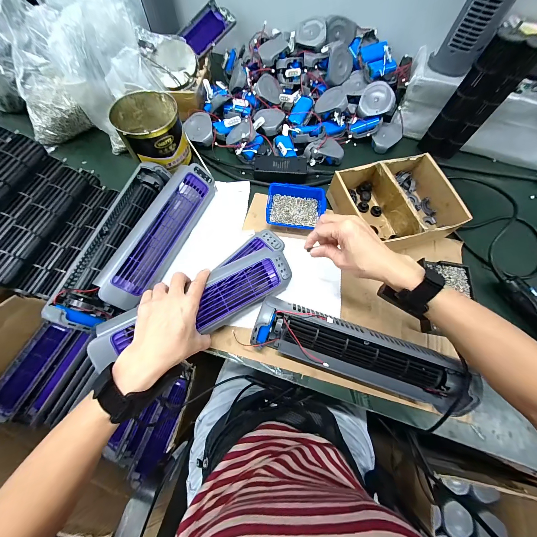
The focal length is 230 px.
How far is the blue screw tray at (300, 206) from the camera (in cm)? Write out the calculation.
Endpoints: (266, 207), (326, 207)
Actual span ≈ 12.1 cm
Apparent span = 326 - 266 = 60 px
Distance from the camera = focal length · actual span / apparent span = 230 · 12.1 / 60 = 46.4 cm
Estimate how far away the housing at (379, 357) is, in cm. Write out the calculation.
Endpoints: (257, 317), (482, 396)
Actual span ≈ 35.5 cm
Apparent span = √((482 - 257)² + (396 - 317)²) = 238 px
Distance from the camera = focal length · actual span / apparent span = 230 · 35.5 / 238 = 34.3 cm
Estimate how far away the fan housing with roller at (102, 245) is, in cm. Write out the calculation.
Endpoints: (168, 171), (66, 328)
Actual span ≈ 32.7 cm
Apparent span = √((168 - 66)² + (328 - 171)²) = 187 px
Distance from the camera = focal length · actual span / apparent span = 230 · 32.7 / 187 = 40.2 cm
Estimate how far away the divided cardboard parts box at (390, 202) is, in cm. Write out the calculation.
Endpoints: (333, 212), (446, 178)
Actual span ≈ 23.5 cm
Apparent span = √((446 - 333)² + (212 - 178)²) = 118 px
Distance from the camera = focal length · actual span / apparent span = 230 · 23.5 / 118 = 45.8 cm
